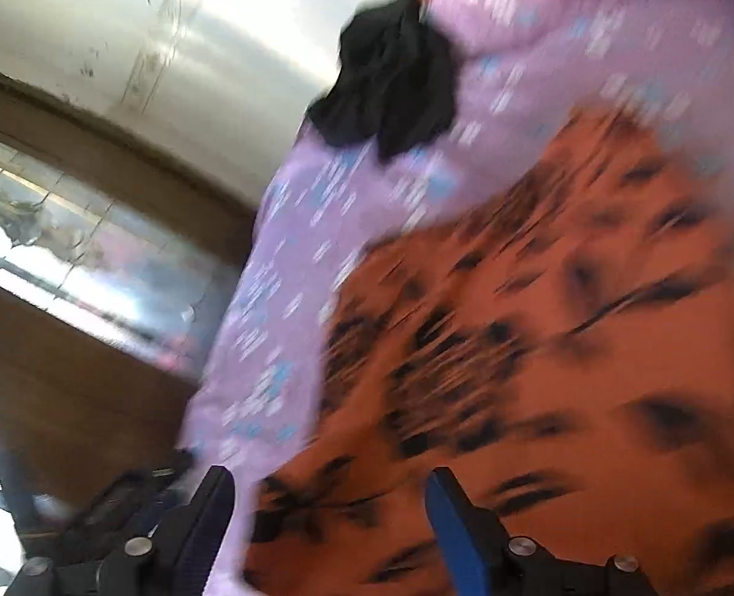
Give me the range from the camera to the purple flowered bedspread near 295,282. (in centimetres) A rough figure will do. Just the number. 45
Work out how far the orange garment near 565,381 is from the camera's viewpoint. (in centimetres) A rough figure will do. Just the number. 12
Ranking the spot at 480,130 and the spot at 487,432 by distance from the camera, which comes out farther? spot at 480,130
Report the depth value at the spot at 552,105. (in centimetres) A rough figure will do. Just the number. 29
